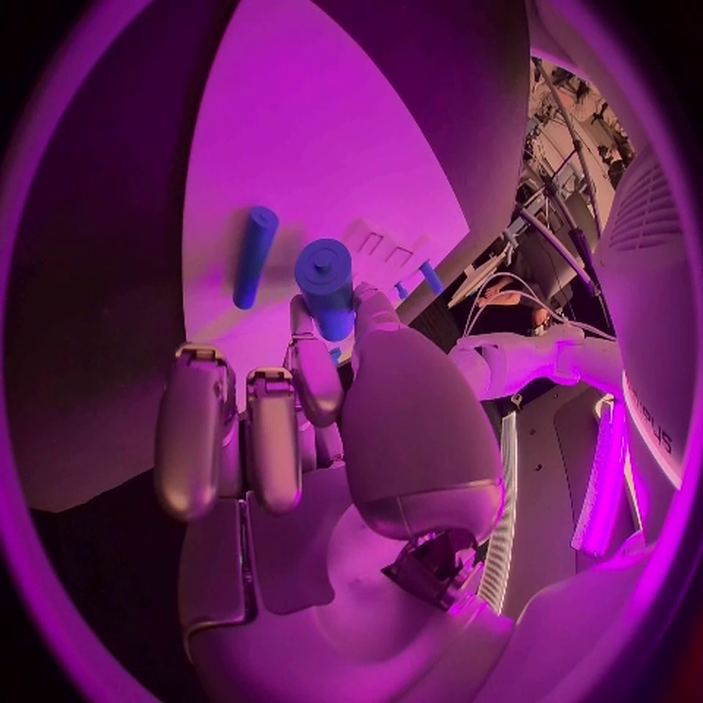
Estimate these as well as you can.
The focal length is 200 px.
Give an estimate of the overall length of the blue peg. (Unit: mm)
My estimate is 48 millimetres.
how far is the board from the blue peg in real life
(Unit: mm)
Just about 64 millimetres.
